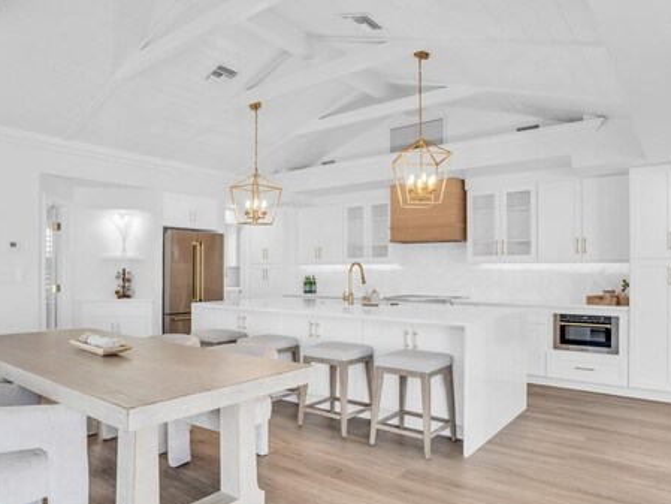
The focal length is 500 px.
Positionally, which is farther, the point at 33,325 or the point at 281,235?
the point at 281,235

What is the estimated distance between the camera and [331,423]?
3.92 meters

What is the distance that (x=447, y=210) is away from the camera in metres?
6.25

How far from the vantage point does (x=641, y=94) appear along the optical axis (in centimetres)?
302

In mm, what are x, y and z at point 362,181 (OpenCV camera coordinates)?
(353, -945, 6829)

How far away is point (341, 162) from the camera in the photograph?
23.2ft

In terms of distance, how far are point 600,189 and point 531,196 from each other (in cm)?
69

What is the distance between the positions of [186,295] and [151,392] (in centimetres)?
472

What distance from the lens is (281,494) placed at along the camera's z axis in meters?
2.63

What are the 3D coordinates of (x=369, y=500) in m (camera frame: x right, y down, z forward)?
(0.18, 1.31, 2.60)

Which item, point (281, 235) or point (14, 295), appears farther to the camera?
point (281, 235)

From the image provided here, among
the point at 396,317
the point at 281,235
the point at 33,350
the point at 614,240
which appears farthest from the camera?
the point at 281,235

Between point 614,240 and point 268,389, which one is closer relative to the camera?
point 268,389

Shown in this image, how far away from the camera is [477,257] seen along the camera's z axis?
20.6 feet

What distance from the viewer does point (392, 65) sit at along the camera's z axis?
16.4ft

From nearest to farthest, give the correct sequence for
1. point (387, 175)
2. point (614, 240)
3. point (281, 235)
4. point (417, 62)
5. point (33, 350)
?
point (33, 350)
point (417, 62)
point (614, 240)
point (387, 175)
point (281, 235)

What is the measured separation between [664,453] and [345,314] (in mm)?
2335

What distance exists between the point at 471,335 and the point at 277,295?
533 centimetres

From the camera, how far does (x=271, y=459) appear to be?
3108 mm

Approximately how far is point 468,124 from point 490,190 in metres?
0.88

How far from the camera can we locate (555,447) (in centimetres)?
348

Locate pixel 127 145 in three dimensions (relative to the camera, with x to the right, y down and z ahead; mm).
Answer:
(-2457, -1248, 5791)

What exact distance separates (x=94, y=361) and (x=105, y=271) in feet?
13.3
